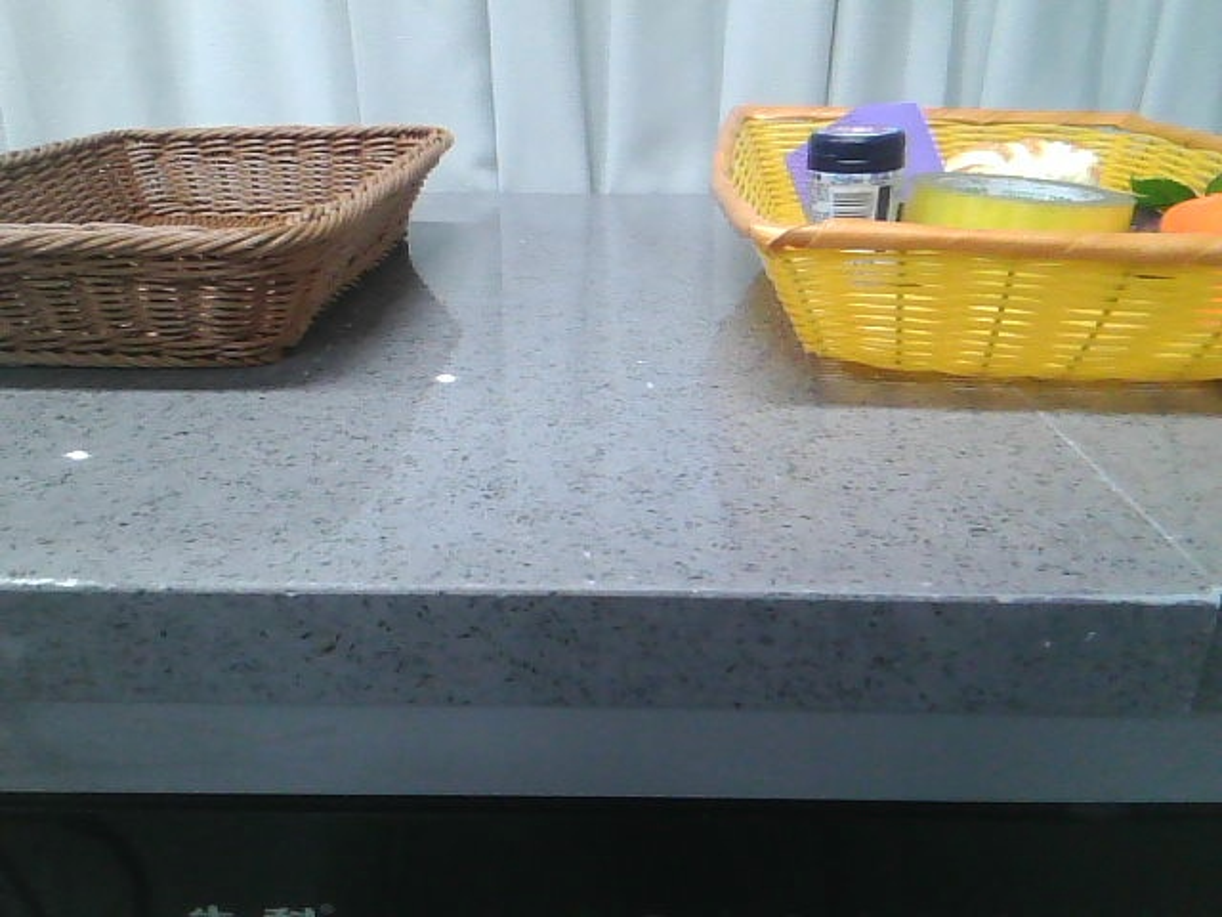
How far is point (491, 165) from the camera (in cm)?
83.4
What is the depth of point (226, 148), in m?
0.66
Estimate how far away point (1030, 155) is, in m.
0.59
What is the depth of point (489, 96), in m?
0.81
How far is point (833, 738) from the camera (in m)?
0.29
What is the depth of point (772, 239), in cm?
32.9
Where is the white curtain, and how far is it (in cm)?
(522, 98), 80.0 cm
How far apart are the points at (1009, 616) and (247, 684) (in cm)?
21.1
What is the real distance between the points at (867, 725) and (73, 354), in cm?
35.1
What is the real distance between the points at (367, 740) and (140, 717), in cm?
7.1
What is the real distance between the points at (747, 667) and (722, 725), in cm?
4.2
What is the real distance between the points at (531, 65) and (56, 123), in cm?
42.6
